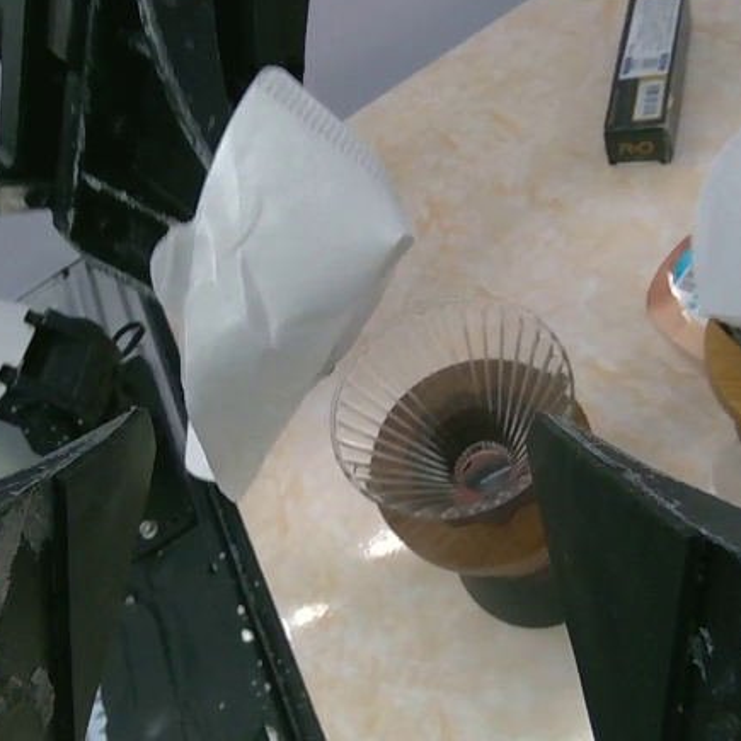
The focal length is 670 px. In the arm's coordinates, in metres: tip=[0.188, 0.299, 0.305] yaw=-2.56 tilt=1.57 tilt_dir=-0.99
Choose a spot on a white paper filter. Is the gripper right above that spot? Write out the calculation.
White paper filter: at (268, 285)
Spot straight below the gripper: (534, 696)
Offset right in the picture ≈ -0.005 m
Offset up in the picture ≈ 0.019 m
Picture right, in the arm's axes = (cos(yaw), sin(yaw)) = (cos(-2.56), sin(-2.56)) = (-0.836, -0.549)
Picture up, in the arm's axes = (-sin(yaw), cos(yaw)) = (0.549, -0.836)
Move = offset right × picture right + offset up × picture up = -0.005 × (-0.836, -0.549) + 0.019 × (0.549, -0.836) = (0.015, -0.013) m
Target = tip + move = (0.188, 0.299) + (0.015, -0.013) = (0.203, 0.286) m
Distance to move = √(0.015² + (-0.013)²) = 0.01985 m
Lined up (within 0.02 m)? 0.01985 < 0.02, so yes
